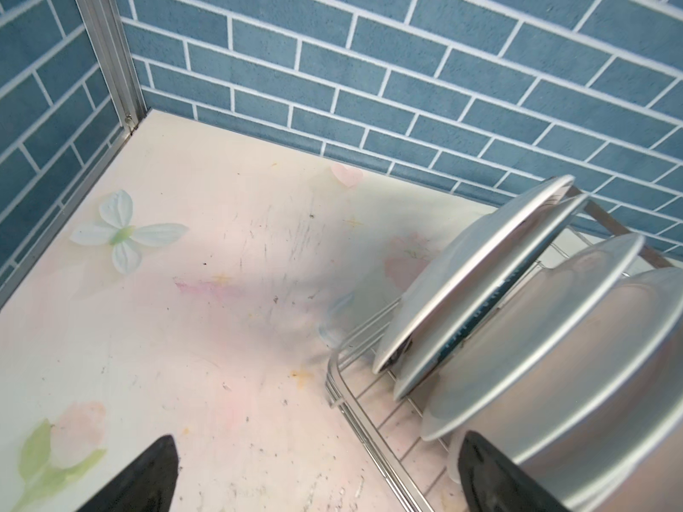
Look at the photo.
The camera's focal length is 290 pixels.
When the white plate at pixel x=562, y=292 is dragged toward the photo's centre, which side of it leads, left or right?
left
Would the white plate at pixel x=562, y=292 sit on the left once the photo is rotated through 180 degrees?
yes
